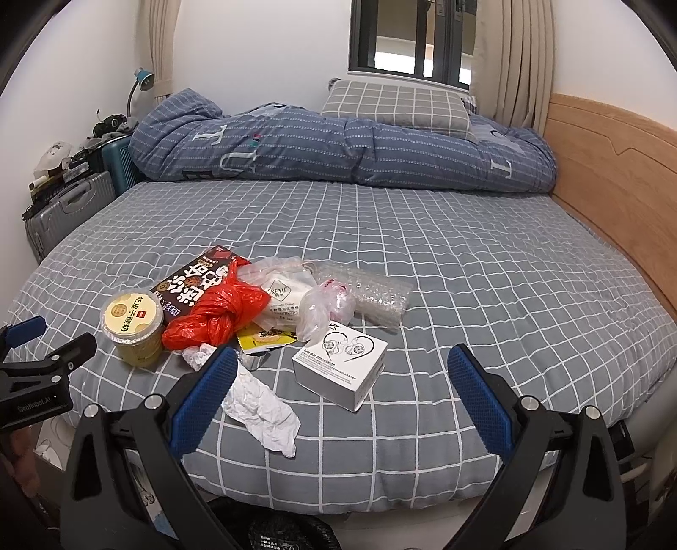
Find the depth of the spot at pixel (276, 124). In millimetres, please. 761 mm from the camera.
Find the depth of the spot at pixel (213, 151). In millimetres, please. 786 mm from the camera.
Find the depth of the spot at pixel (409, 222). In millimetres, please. 625 mm from the camera.
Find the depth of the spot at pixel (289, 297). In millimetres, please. 316 mm from the camera.
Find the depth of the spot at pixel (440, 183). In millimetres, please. 837 mm from the camera.
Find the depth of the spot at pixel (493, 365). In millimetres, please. 282 mm from the camera.
